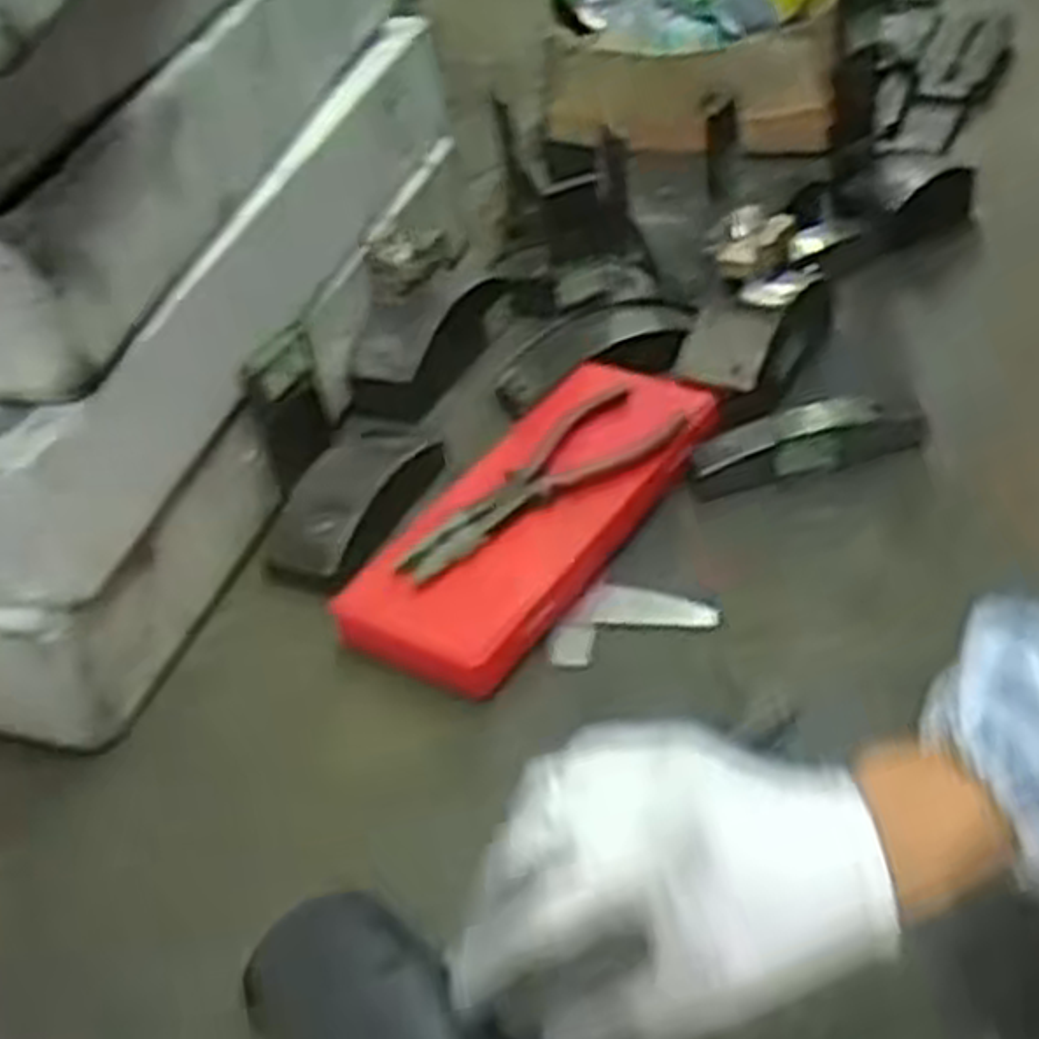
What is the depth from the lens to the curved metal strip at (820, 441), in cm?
79.0
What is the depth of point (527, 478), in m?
0.743
